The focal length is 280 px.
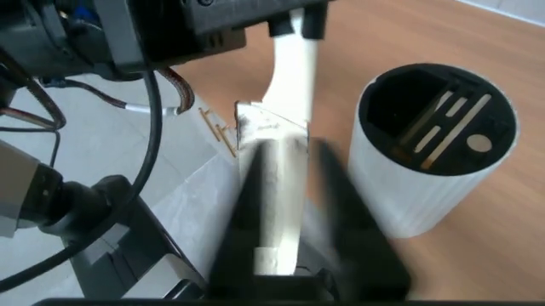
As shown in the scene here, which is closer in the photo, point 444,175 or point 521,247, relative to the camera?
point 444,175

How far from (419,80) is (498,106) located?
80 millimetres

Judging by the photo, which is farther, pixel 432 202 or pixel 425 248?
pixel 425 248

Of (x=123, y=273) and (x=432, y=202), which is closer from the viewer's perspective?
(x=432, y=202)

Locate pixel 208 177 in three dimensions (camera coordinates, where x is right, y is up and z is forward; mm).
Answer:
(-351, -139, 1538)

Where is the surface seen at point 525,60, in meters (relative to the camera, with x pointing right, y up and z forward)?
(0.517, 0.186, 0.559)

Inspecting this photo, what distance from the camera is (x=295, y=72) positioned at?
0.574 ft

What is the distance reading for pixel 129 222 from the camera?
47.3 centimetres

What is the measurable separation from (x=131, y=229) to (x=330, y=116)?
42.9 cm

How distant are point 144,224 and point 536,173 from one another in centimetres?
64.5

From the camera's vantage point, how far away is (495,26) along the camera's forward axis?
0.62 m

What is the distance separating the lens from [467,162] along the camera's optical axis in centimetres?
26.2

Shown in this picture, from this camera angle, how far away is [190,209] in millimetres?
1475

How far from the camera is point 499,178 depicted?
443mm

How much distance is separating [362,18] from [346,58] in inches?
6.48

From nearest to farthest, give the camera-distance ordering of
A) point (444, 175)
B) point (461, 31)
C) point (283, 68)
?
point (283, 68) → point (444, 175) → point (461, 31)

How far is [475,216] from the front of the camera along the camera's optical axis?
0.42 metres

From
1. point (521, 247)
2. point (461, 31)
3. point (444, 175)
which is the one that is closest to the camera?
point (444, 175)

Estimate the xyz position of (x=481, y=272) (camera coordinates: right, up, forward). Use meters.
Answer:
(0.290, -0.167, 0.379)

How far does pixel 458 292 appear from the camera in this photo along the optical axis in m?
0.37

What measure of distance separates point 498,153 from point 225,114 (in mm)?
505

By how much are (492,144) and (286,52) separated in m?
0.23

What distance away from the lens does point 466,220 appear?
418 mm
